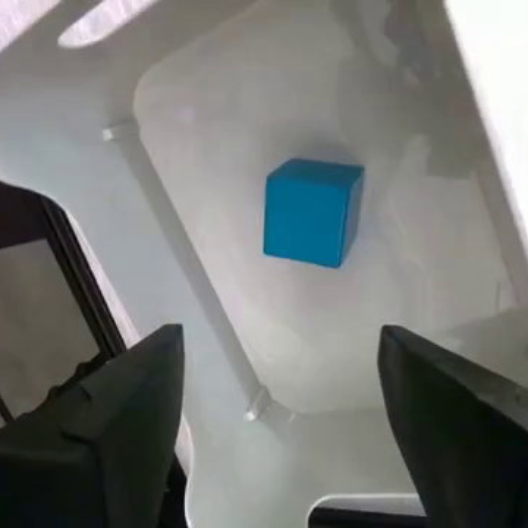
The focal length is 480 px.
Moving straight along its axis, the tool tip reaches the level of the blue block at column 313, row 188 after 6.4 cm.
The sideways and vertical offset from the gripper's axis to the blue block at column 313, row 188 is 1.3 cm to the right and 2.3 cm up.
